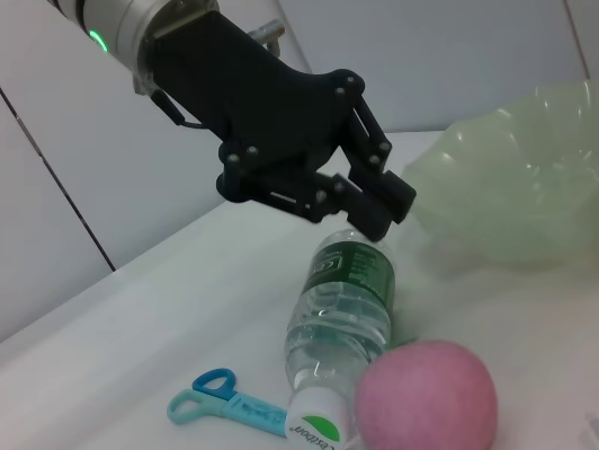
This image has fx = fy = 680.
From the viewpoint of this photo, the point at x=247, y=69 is 13.2 inches away.
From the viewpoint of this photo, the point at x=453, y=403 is 11.5 inches away.
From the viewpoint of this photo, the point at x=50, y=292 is 32.7 inches away.
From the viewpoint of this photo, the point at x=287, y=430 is 13.2 inches away.
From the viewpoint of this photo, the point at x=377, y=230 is 13.6 inches away.
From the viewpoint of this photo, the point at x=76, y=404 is 21.7 inches away.
